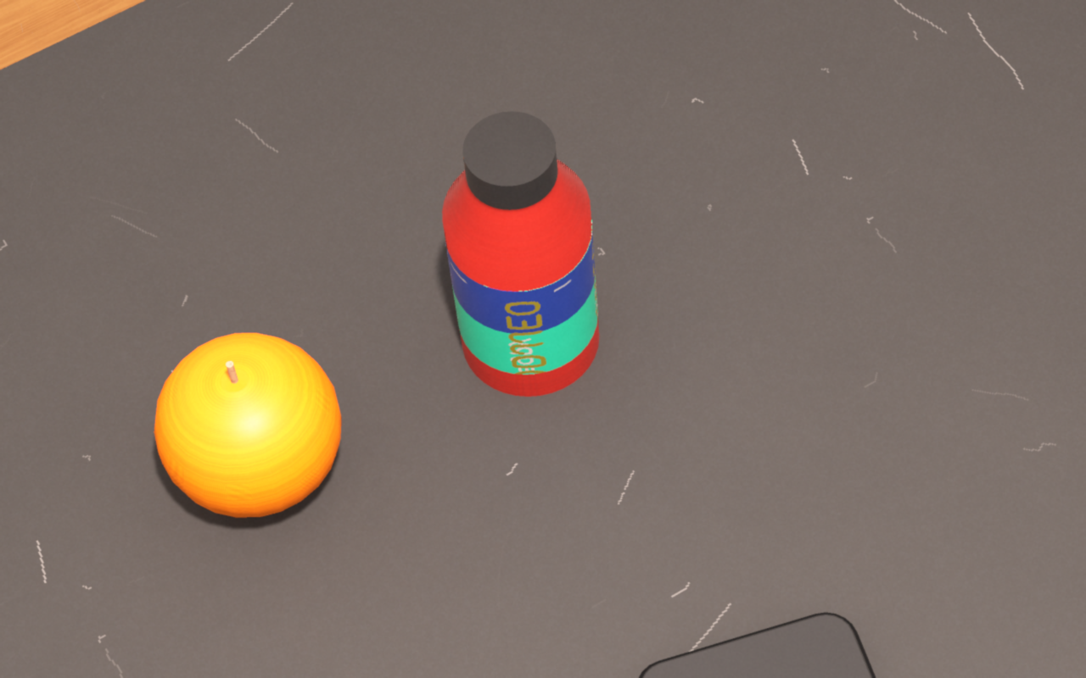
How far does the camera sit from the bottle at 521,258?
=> Maybe 81.1 cm.
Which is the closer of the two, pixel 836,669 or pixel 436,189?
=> Pixel 836,669 is closest.
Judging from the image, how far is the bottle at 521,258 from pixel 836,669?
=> That's roughly 16.8 cm.
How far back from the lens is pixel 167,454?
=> Approximately 82.9 cm.
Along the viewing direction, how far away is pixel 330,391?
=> I'd estimate 83.9 cm.
